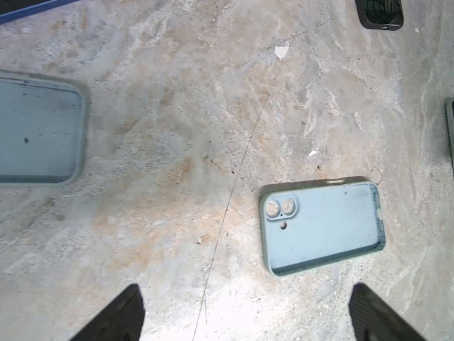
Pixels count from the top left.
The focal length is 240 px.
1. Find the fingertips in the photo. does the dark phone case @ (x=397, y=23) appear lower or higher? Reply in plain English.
The dark phone case @ (x=397, y=23) is higher in the photo.
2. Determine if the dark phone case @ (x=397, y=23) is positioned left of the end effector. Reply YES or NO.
NO
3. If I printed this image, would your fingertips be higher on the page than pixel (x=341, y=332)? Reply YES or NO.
YES.
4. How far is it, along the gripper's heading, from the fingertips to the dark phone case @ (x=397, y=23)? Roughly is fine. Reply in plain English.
The remaining forward travel before the fingers are even with the dark phone case @ (x=397, y=23) is 311 millimetres.
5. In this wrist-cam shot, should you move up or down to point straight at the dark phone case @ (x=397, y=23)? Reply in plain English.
To aim directly at the dark phone case @ (x=397, y=23), the end effector must shift, in its own camera frame, up.
